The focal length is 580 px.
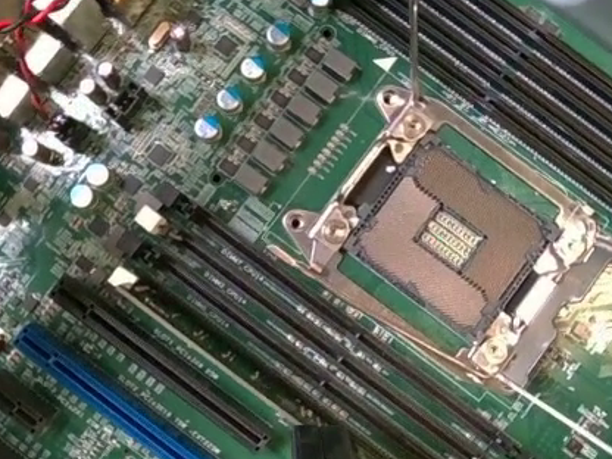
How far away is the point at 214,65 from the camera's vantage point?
210mm

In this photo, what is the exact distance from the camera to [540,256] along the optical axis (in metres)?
0.211

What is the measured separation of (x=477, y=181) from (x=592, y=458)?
107 mm

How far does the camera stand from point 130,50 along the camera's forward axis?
0.686 feet

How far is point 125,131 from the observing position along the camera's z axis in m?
0.207

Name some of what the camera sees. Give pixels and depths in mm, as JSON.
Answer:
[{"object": "open processor socket", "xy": [456, 237], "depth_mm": 213}]

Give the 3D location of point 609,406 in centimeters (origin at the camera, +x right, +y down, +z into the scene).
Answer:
(10.9, 6.4, 21.2)

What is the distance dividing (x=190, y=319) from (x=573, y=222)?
0.142m

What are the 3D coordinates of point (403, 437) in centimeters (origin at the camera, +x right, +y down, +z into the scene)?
(3.4, 7.2, 20.2)

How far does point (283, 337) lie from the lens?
206mm

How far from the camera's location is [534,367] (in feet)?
0.657

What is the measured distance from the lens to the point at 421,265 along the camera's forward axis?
0.208m

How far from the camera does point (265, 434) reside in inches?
7.75

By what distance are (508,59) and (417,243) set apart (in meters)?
0.075

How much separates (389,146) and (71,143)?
0.112 metres
